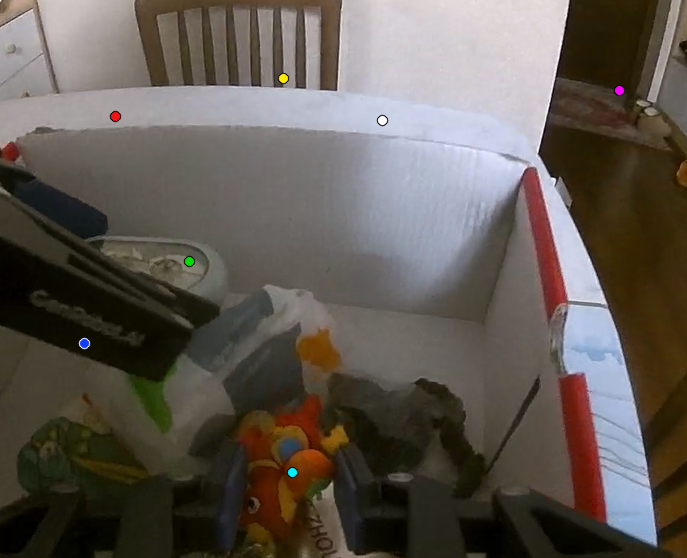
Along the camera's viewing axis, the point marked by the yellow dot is 1.169 m out.
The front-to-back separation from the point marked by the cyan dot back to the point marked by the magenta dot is 2.480 m.
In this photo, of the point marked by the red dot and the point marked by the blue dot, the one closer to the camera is the point marked by the blue dot.
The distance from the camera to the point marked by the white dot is 0.493 m.
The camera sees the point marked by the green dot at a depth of 0.224 m.
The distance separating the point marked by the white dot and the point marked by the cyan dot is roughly 0.417 m.
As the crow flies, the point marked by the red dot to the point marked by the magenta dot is 2.967 m.
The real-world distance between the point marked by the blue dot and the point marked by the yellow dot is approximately 1.165 m.
